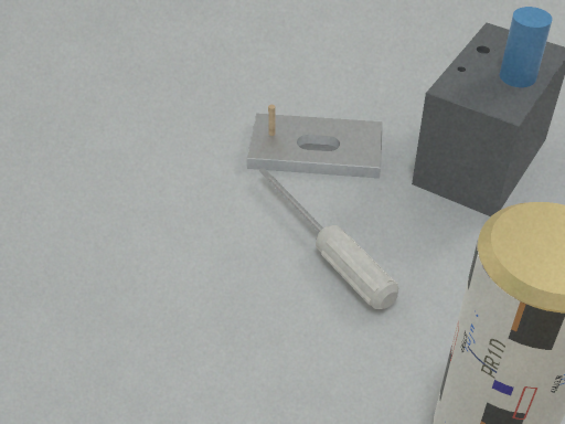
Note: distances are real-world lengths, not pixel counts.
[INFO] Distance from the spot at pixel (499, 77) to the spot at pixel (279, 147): 14 cm
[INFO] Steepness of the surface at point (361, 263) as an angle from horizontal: 8 deg
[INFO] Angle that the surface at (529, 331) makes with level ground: 90 deg
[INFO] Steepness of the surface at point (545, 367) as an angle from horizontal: 90 deg
